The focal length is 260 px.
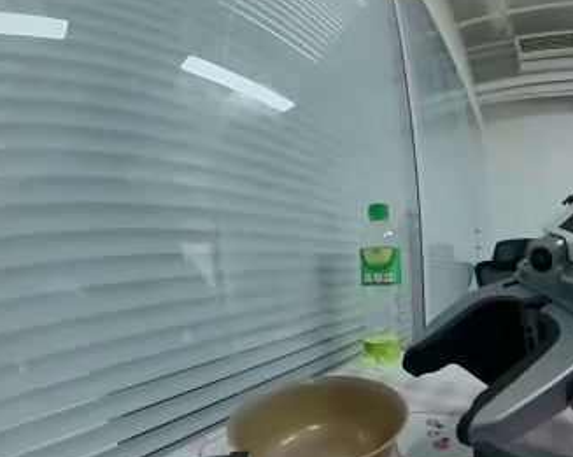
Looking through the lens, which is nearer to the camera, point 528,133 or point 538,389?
point 538,389

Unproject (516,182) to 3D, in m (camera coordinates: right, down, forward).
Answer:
(2.180, -0.621, 2.082)

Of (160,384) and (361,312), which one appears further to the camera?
(361,312)

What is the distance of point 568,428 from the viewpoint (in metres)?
0.091

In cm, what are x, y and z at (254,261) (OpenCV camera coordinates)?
(-3.7, 3.8, 31.7)

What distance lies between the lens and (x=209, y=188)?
297mm

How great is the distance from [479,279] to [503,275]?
0.137m

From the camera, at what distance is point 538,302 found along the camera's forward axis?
4.71 inches

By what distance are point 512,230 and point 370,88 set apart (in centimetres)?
244.9

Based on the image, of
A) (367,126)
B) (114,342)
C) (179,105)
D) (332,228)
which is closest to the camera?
(114,342)

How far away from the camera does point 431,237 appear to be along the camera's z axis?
27.60 inches

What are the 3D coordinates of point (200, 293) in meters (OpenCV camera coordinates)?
(-0.088, 0.062, 0.267)

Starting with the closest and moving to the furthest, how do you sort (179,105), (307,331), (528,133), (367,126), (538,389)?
1. (538,389)
2. (179,105)
3. (307,331)
4. (367,126)
5. (528,133)

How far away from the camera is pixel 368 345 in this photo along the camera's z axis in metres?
0.348

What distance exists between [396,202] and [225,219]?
0.428 m

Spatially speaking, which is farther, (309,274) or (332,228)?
(332,228)

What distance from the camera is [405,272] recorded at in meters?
0.586

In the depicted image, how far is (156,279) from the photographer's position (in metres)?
0.243

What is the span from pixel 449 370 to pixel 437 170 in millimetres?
738

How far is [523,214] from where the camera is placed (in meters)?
1.980

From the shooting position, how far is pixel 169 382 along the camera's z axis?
22.4cm

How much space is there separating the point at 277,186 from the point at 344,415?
282 mm

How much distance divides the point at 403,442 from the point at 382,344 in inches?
7.94
